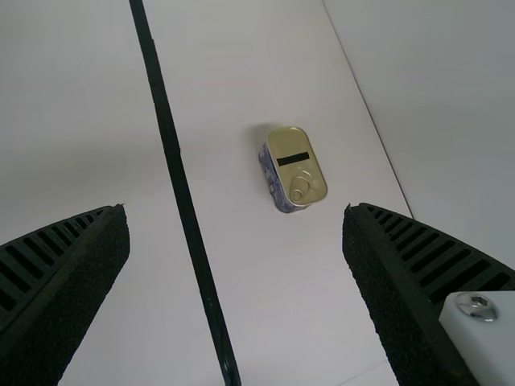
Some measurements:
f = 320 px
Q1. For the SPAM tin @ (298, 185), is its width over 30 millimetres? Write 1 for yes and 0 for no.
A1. 1

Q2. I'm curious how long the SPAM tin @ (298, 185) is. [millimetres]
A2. 102 millimetres

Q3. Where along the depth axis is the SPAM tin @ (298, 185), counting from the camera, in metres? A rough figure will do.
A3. 0.37 metres

